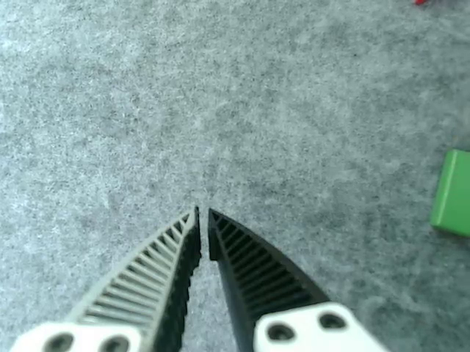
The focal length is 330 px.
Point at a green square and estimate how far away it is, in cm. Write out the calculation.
Position in the image: (453, 192)
Edge pixels: (450, 151), (450, 232)
Size in the image = 232 - 151 = 81 px
True size ≈ 3.4 cm
Distance from the camera = focal length · true size / size in the image = 330 · 3.4 / 81 = 13.9 cm
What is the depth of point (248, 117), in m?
0.158
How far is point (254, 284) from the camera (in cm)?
9.3
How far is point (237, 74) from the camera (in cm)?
16.2
